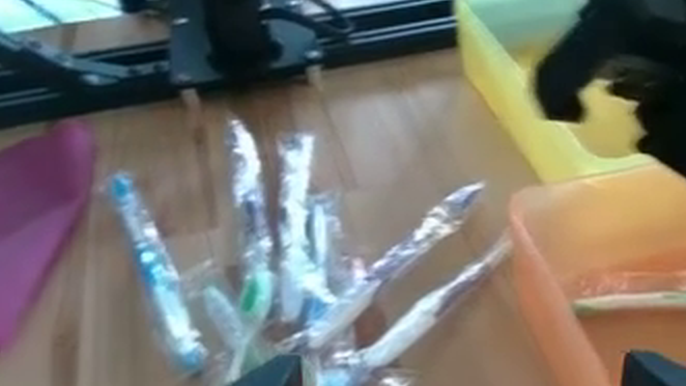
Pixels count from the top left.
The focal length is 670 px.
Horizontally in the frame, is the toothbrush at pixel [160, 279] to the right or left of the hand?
left
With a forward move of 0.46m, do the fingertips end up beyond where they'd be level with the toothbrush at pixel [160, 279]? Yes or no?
Yes.
